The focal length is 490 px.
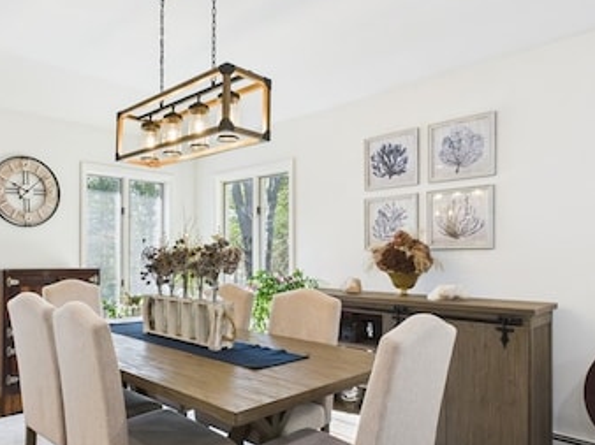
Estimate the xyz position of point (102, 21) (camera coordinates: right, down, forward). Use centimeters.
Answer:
(-120, -124, 287)

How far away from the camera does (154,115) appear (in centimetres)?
256

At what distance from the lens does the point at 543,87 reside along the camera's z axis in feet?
11.3

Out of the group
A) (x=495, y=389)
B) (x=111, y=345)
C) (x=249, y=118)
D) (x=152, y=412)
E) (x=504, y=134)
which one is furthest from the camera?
(x=249, y=118)

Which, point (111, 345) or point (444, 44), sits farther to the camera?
point (444, 44)

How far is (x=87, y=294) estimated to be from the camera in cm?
322

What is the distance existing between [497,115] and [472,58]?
1.35 feet

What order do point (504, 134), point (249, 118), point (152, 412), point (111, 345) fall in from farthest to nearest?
point (249, 118), point (504, 134), point (152, 412), point (111, 345)

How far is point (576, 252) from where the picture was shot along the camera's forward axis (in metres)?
3.31

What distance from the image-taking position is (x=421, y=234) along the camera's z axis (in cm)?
377

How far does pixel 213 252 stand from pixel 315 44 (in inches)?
69.9

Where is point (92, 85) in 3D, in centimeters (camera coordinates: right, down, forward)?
(-172, -115, 388)

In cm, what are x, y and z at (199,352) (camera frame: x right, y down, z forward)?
(-48, 63, 233)

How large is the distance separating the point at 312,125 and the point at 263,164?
633 millimetres

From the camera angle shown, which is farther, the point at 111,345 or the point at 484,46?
the point at 484,46

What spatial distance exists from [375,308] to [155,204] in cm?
279

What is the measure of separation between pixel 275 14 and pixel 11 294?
108 inches

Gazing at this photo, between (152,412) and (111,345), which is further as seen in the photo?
(152,412)

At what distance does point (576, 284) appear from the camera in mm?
3304

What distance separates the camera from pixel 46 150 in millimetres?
4115

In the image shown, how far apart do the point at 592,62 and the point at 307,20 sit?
5.39 ft

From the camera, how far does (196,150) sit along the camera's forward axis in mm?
2523

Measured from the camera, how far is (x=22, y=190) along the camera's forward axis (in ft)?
12.8
